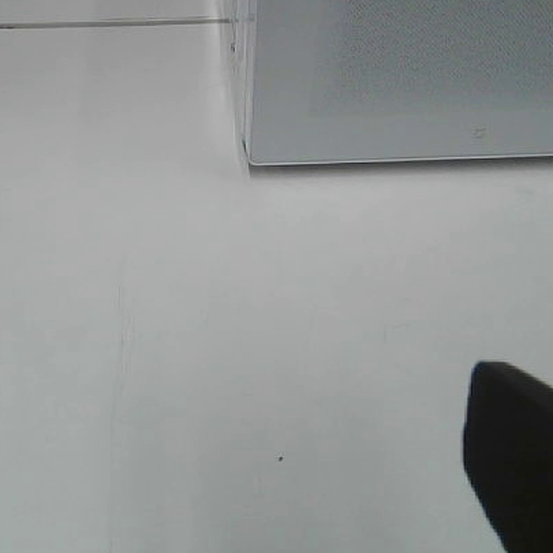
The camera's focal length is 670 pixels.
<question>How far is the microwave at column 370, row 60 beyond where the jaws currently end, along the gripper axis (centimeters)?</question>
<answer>37.9 centimeters</answer>
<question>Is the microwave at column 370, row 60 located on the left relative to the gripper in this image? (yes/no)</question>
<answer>No</answer>
